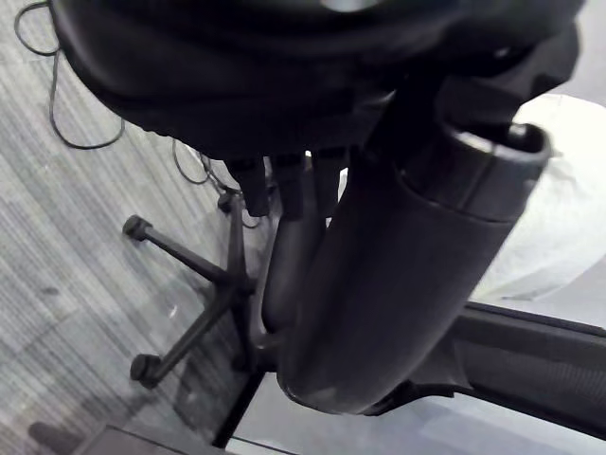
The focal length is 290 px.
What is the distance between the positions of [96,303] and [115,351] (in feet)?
0.412

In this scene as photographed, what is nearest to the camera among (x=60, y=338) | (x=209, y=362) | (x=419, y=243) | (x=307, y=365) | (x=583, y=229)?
(x=419, y=243)

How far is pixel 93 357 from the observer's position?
653 millimetres

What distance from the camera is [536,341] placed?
0.281 m

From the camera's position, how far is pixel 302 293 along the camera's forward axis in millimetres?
76

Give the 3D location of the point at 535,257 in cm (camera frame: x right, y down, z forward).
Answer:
(37.8, 3.0, 50.1)

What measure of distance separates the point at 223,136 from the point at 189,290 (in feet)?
2.983

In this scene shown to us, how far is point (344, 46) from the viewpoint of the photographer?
0.143 feet

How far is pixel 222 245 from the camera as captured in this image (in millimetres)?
1009

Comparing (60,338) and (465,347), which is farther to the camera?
(60,338)

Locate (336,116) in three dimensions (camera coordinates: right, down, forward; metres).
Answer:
(0.004, -0.026, 0.060)

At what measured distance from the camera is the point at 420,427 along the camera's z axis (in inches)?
28.80

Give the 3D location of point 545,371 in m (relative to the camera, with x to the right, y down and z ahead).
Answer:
(0.235, 0.134, 0.297)

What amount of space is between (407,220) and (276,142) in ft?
0.121

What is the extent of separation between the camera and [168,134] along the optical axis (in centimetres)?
6.5

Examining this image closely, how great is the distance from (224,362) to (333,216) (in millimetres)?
1039

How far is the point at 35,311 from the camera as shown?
0.568 m

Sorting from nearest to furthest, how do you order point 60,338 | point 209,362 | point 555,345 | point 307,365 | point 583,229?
point 307,365 < point 555,345 < point 583,229 < point 60,338 < point 209,362

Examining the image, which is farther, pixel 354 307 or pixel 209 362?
pixel 209 362

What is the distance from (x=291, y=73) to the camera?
48 mm

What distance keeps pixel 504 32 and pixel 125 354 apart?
2.909ft

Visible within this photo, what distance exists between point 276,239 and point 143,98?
497 millimetres
